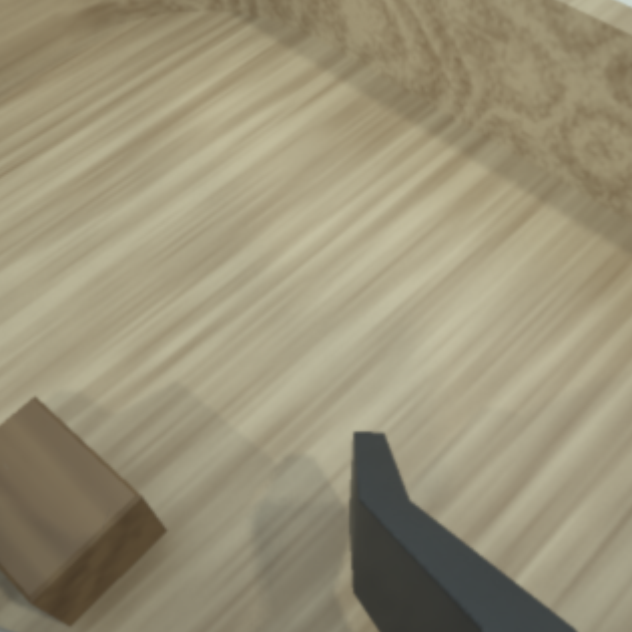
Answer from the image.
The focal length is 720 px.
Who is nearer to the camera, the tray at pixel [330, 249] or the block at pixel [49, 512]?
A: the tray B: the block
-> B
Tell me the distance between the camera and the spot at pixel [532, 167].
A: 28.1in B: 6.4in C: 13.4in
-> B
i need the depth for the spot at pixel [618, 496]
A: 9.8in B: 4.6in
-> B
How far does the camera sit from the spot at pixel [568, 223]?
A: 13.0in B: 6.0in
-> B
